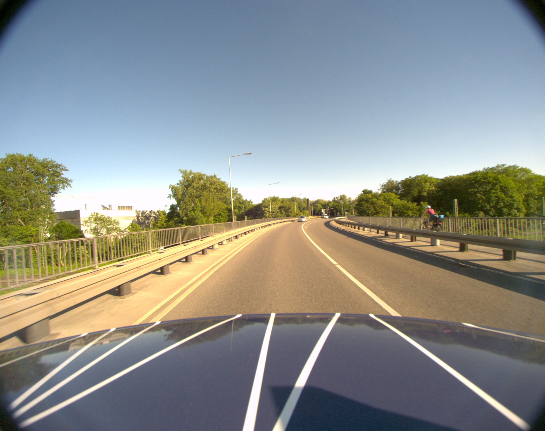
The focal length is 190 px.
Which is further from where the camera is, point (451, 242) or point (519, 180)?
point (519, 180)

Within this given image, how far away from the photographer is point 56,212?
72.6m

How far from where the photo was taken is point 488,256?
639 centimetres

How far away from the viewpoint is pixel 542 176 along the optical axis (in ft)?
222

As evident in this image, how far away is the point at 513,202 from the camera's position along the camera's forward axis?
62.6 meters

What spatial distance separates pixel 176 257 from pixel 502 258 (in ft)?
29.8

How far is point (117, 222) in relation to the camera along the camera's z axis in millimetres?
53718

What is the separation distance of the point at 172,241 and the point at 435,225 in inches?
558

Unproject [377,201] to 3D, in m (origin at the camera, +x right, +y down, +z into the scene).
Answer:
(38.50, -6.05, 70.62)

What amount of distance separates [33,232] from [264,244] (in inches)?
3000

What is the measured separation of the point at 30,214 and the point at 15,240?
7698 millimetres

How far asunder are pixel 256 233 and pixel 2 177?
8913cm

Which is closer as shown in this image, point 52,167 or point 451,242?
point 451,242

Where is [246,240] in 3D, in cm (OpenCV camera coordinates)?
(-183, 153, 1314)

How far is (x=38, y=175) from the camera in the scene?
70043mm

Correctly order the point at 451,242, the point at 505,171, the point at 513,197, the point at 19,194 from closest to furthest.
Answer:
the point at 451,242 < the point at 19,194 < the point at 513,197 < the point at 505,171

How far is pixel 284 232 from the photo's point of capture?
62.8 feet

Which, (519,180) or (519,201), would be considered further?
(519,180)

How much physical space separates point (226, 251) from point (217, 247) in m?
0.49

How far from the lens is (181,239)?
10992 millimetres

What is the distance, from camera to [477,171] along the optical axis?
239 ft

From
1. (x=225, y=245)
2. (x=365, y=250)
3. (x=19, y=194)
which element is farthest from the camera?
(x=19, y=194)

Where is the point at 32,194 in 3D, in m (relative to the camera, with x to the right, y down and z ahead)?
(-77.63, -7.49, 61.65)
